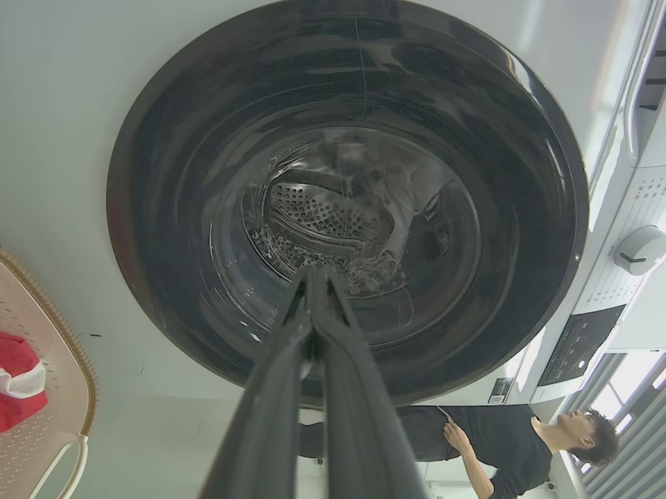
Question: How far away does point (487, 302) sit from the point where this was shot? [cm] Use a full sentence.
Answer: The z-distance from the camera to point (487, 302) is 39cm.

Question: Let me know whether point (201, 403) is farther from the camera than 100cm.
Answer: no

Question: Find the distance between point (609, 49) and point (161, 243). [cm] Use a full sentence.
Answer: Going straight from point (609, 49) to point (161, 243) covers 44cm.

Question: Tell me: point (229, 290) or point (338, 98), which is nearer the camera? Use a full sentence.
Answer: Between point (229, 290) and point (338, 98), the lens is nearest to point (338, 98).

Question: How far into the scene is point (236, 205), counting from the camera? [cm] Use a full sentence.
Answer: The camera's distance to point (236, 205) comes out to 38cm.

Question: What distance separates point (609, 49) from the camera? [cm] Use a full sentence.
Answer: Seen from the camera, point (609, 49) lies at a depth of 27cm.

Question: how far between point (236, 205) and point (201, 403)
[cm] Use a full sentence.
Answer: The direct distance between point (236, 205) and point (201, 403) works out to 39cm.

